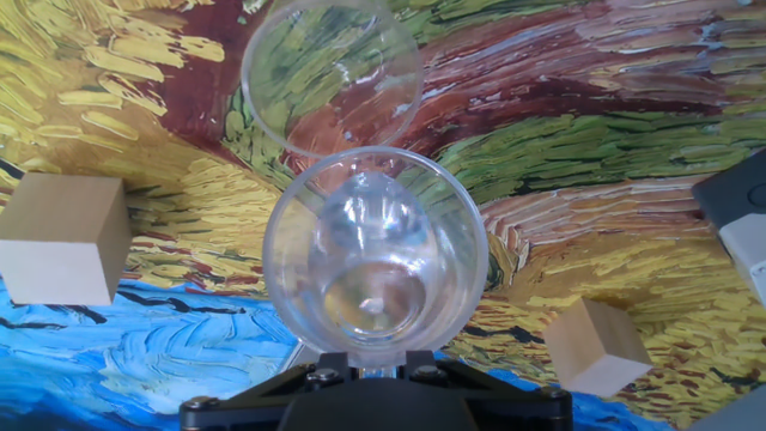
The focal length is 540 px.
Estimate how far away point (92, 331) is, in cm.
46.5
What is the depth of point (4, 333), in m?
0.457
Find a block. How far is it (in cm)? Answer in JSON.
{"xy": [65, 228], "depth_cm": 32.0}
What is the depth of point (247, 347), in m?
0.503
